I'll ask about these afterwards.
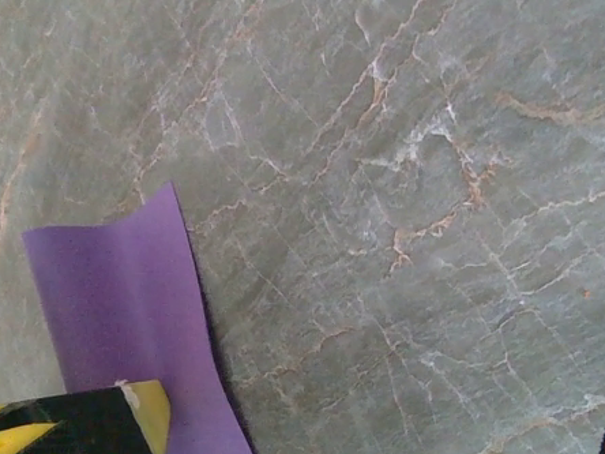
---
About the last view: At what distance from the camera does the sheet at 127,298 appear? 0.266 m
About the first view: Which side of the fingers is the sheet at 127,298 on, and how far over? 0.105 m to the left
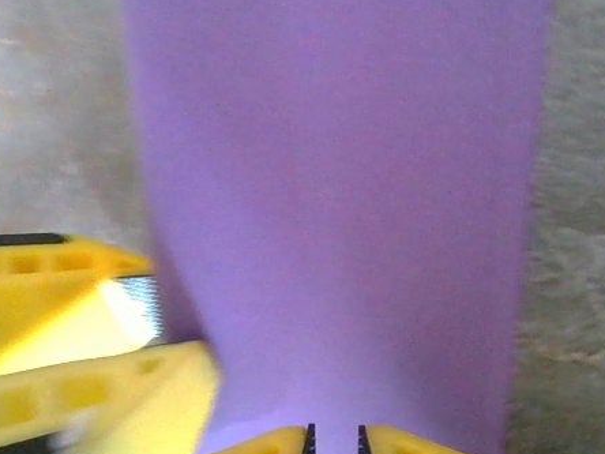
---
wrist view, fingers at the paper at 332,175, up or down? Up
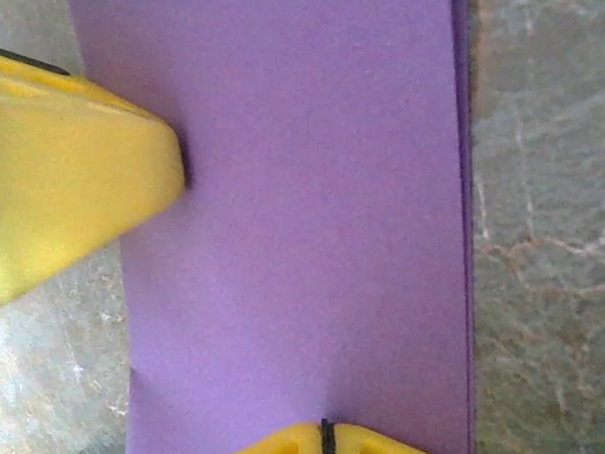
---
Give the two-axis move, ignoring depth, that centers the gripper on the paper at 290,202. 0.008 m to the left / 0.042 m up
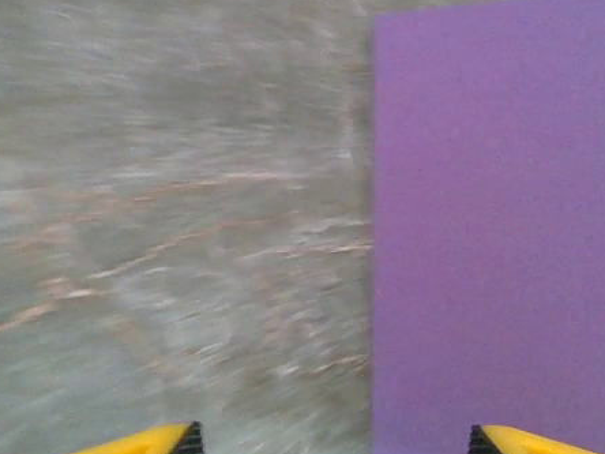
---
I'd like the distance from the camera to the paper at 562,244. 0.138 m
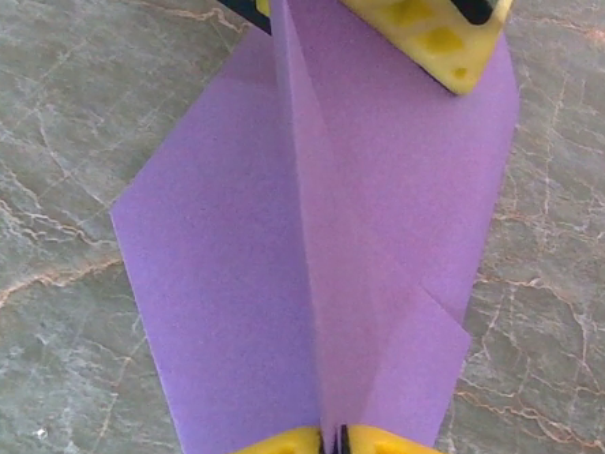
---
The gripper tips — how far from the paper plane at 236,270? 0.055 m
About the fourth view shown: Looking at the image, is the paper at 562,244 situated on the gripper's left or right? Right
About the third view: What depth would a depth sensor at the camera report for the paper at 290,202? 0.087 m
